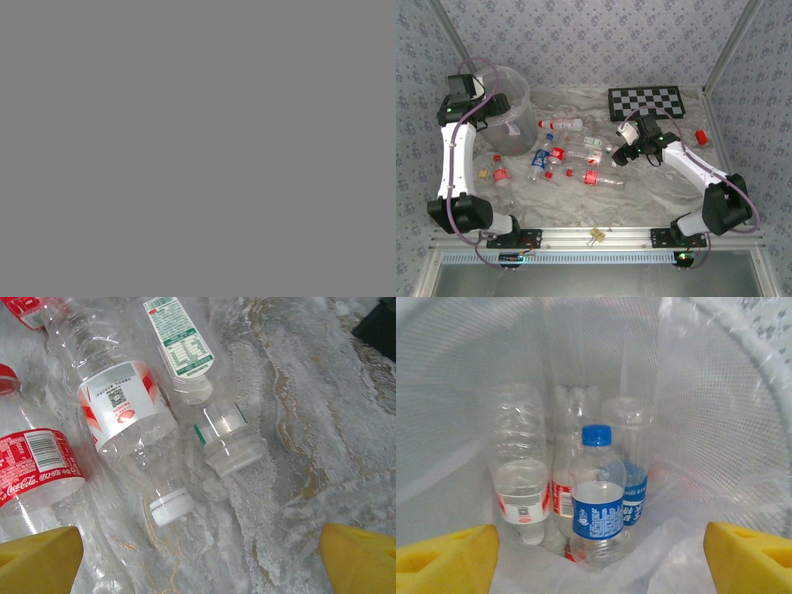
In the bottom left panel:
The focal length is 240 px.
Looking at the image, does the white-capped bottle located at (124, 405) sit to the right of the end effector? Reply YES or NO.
NO
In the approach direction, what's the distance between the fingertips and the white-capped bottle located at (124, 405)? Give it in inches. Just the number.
3.8
